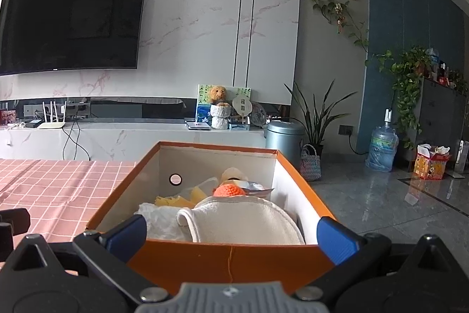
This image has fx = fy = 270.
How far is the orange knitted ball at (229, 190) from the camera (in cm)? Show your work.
Actual size ≈ 3.6 cm
Endpoints: (215, 190), (243, 190)
Size in the image = 243 − 215 = 28 px
Distance = focal length × actual size / size in the image = 270 × 3.6 / 28 = 34.7 cm
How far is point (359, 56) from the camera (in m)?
2.072
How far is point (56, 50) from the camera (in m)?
1.405
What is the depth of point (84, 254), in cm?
7.3
